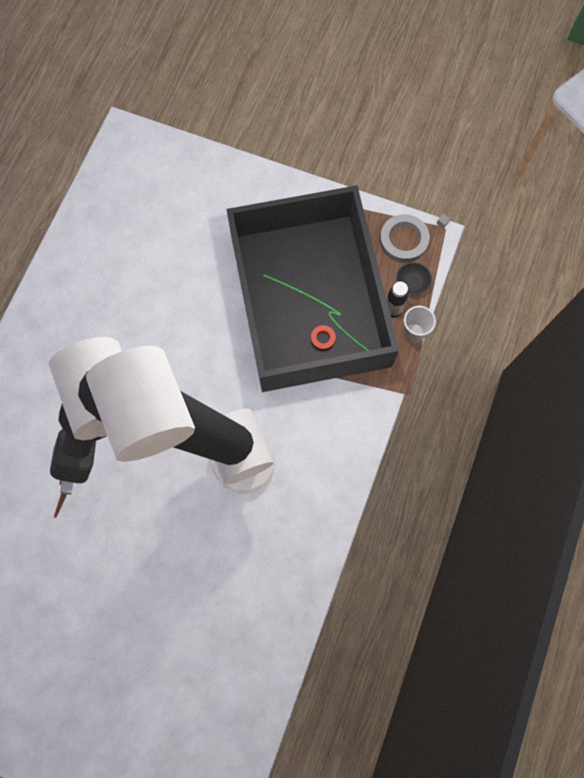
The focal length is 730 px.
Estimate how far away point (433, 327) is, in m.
1.59
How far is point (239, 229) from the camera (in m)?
1.70
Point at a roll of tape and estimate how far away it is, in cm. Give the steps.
Pixel: (409, 223)
Opposite edges: (382, 231), (426, 246)
Size in pixels = √((426 - 382)² + (246 - 231)²) = 46 px
Real size ≈ 11.0 cm
Depth = focal length × real size / size in pixels = 730 × 11.0 / 46 = 174.6 cm
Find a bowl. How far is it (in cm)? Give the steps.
Pixel: (414, 277)
Opposite edges: (402, 265), (426, 290)
Size in pixels = √((426 - 402)² + (290 - 265)²) = 35 px
Real size ≈ 8.0 cm
Depth = focal length × real size / size in pixels = 730 × 8.0 / 35 = 166.9 cm
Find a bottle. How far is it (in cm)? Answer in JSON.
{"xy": [397, 298], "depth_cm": 159.2}
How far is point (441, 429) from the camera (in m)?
2.49
